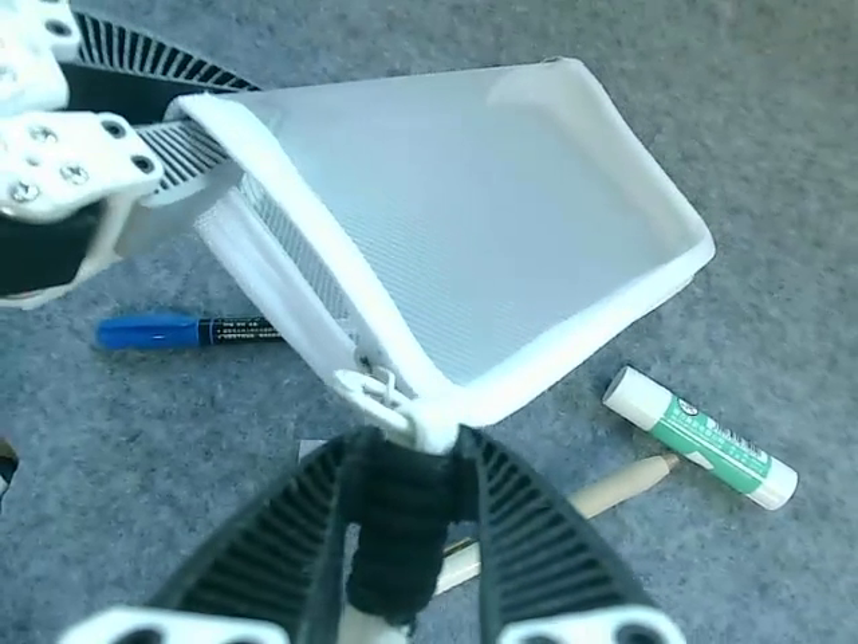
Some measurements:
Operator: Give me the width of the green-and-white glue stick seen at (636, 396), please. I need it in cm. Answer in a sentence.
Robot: In reality, the green-and-white glue stick seen at (636, 396) is 1.9 cm wide.
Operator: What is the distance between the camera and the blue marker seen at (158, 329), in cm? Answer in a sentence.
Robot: The estimated depth of the blue marker seen at (158, 329) from the camera is 24.2 cm.
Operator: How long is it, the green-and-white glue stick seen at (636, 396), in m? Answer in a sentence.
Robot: End to end, the green-and-white glue stick seen at (636, 396) spans about 0.083 m.
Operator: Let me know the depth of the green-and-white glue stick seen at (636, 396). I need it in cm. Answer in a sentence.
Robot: From the viewpoint of this photo, the green-and-white glue stick seen at (636, 396) is 25.2 cm away.
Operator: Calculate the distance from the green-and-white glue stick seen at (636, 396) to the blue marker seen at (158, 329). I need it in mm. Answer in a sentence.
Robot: The green-and-white glue stick seen at (636, 396) and the blue marker seen at (158, 329) are 196 mm apart.
